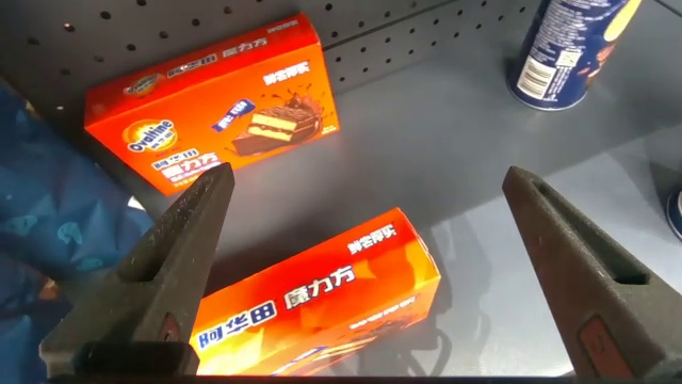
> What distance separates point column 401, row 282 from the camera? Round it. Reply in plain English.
The z-distance from the camera to point column 401, row 282 is 15 cm.
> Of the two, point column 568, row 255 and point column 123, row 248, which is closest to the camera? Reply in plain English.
Looking at point column 568, row 255 and point column 123, row 248, what sits nearer the lens is point column 568, row 255.
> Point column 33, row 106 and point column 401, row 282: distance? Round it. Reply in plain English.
A straight line from point column 33, row 106 to point column 401, row 282 would be 28 cm long.
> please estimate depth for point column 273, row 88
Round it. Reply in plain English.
The range from the camera to point column 273, row 88 is 26 cm.
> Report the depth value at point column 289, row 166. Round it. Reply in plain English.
Point column 289, row 166 appears at a camera distance of 31 cm.
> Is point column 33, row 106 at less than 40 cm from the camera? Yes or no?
yes
